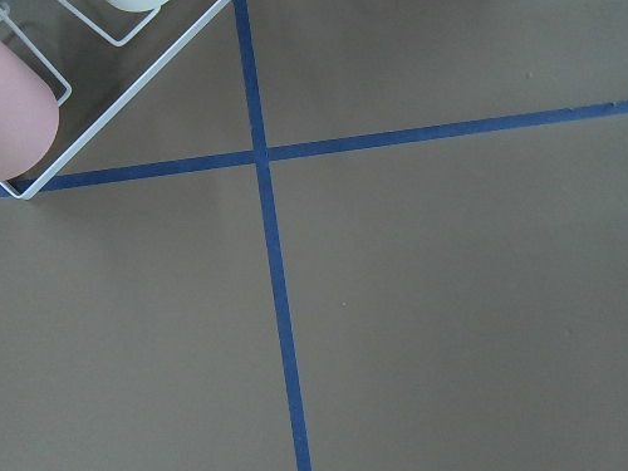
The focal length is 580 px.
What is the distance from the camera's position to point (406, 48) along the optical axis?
1.408 ft

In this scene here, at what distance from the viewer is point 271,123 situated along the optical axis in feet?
1.39

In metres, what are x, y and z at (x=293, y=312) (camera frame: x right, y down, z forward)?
(-0.015, 0.055, 0.422)

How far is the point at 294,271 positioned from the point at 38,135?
190 millimetres

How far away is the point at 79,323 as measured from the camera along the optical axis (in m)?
0.41

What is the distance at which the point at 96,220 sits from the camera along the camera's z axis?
1.355 feet

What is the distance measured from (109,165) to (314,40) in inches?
6.83

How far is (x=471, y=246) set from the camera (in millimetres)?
430

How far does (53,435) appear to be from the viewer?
40.9cm

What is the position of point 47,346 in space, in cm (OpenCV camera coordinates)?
(-18.8, 7.8, 41.0)

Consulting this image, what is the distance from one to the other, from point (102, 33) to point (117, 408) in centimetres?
26.3

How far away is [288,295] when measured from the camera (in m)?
0.42

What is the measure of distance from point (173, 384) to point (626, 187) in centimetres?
36.1

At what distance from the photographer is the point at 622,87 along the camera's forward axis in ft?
1.44

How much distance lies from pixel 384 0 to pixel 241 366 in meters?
0.29

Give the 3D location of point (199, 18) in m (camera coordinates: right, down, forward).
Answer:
(-0.083, -0.158, 0.420)

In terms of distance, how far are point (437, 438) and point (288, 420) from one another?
0.11m

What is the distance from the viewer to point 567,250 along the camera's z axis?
435 mm
